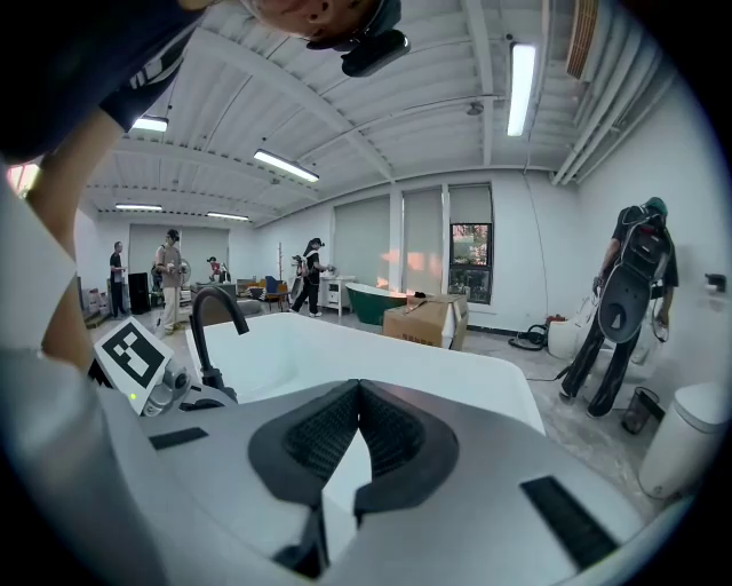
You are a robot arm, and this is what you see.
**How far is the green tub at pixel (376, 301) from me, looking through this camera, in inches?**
The green tub at pixel (376, 301) sits about 111.9 in away.

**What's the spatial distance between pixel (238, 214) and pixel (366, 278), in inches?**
168.1 in or so.

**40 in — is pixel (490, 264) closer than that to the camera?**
No.

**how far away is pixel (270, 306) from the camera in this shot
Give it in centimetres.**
Around 422.1 cm.

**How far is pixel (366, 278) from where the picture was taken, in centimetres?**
It's 372.2 cm away.

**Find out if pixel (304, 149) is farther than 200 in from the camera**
No.

